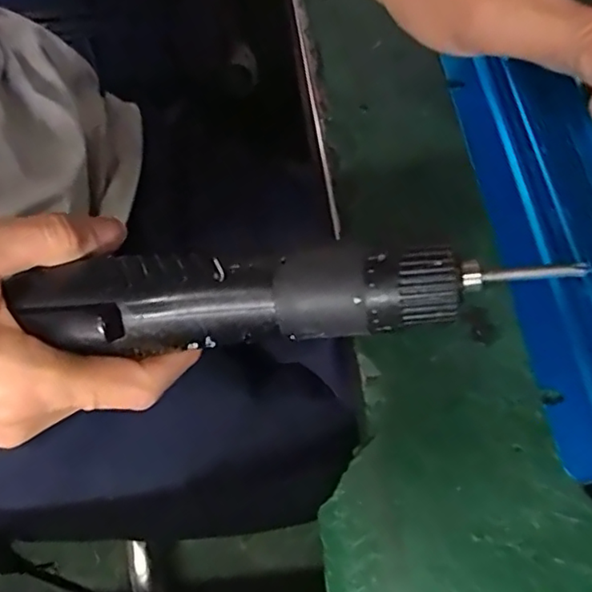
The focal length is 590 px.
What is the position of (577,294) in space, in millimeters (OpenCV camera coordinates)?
(98, -1, 206)

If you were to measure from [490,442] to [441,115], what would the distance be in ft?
0.50

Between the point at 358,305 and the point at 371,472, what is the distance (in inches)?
2.23

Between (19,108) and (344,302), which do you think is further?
(19,108)

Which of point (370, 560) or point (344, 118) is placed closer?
point (370, 560)

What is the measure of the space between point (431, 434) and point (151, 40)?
0.75 meters

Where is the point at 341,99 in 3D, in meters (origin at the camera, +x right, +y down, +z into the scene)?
(0.022, -0.095, 0.284)

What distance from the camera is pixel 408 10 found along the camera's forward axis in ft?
0.67

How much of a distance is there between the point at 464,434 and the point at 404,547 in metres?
0.04

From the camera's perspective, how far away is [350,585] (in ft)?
0.61

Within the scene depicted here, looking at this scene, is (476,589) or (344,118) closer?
(476,589)

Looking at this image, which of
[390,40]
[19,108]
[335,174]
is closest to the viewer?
[335,174]

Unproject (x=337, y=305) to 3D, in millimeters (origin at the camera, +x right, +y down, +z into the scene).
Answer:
(14, 3, 196)

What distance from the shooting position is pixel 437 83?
11.05 inches

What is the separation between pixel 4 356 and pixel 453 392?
155 mm

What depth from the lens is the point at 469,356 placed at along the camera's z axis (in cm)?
21.9

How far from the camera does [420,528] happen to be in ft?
0.61

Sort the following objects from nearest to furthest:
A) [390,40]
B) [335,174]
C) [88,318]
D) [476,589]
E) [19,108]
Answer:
[476,589]
[88,318]
[335,174]
[390,40]
[19,108]

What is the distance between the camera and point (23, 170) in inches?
13.05

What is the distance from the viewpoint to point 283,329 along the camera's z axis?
20.5 centimetres

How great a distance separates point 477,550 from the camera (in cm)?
18.4

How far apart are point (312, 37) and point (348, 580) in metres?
0.25

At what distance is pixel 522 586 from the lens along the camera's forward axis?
0.587 feet
